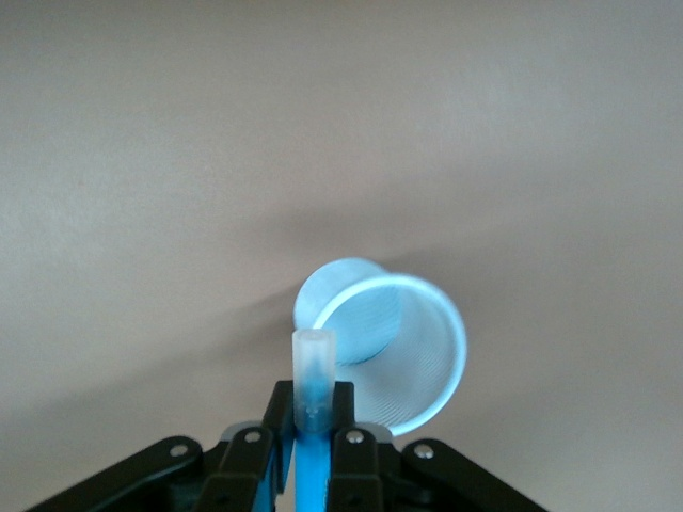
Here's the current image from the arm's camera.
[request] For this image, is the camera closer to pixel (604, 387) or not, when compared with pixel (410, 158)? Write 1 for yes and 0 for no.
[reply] 0
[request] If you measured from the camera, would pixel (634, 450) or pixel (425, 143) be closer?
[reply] pixel (425, 143)
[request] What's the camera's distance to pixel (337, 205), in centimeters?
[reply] 30.1
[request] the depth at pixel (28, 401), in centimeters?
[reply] 27.2
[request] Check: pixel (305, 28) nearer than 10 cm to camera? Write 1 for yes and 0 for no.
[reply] 0
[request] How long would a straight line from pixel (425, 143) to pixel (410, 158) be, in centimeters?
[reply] 1.6
